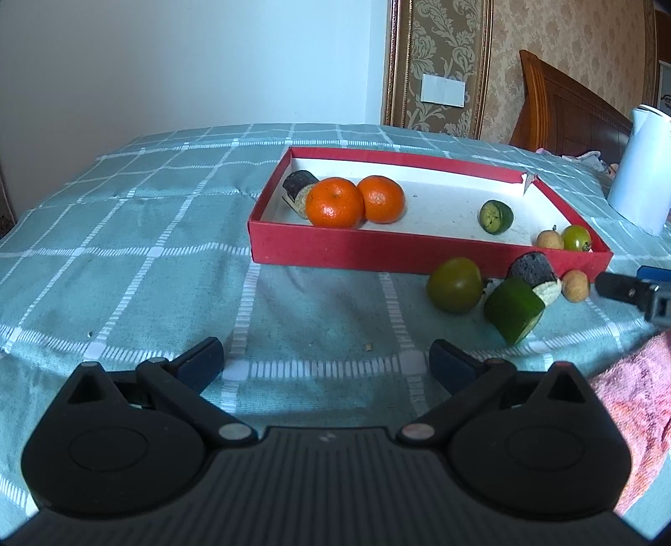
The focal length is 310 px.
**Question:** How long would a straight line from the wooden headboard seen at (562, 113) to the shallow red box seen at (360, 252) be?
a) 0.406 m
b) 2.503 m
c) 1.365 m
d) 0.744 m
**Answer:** c)

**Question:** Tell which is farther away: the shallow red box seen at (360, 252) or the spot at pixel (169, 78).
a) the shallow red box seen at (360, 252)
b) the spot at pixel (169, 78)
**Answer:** b)

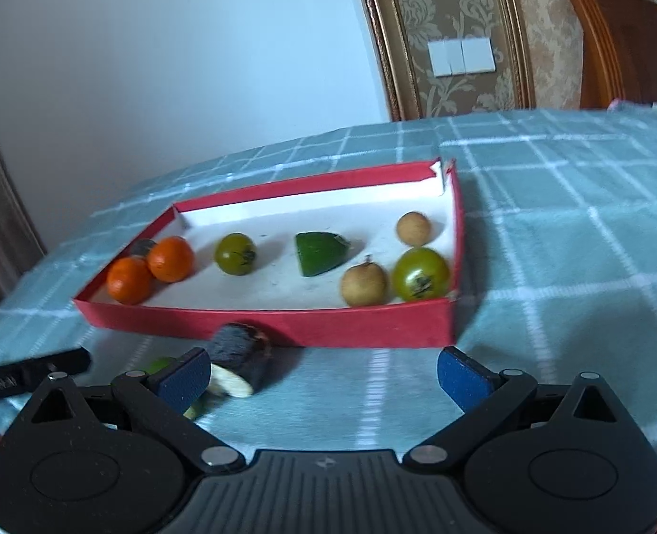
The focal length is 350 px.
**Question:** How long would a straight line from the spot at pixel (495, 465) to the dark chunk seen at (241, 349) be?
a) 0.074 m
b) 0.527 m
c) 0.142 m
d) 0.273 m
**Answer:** c)

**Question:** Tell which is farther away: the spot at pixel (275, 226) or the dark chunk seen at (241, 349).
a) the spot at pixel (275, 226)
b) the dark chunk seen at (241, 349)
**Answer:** a)

